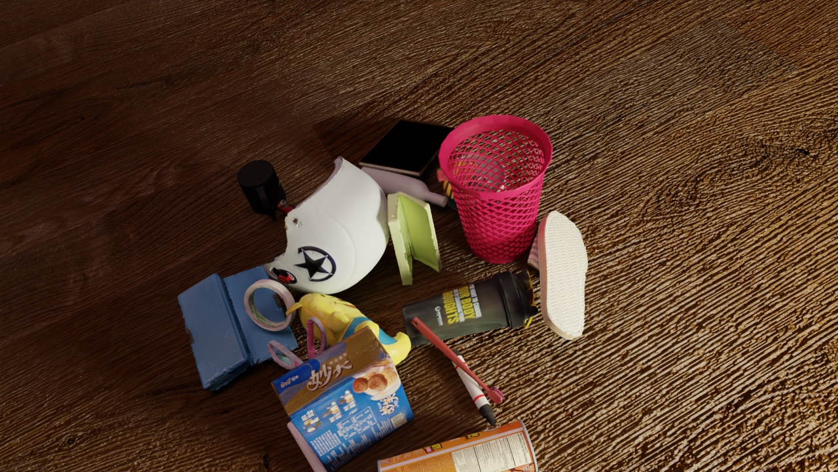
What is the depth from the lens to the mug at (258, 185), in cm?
126.5
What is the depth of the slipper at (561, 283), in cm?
102.0
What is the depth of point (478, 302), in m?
0.96
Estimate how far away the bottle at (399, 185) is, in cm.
123.7
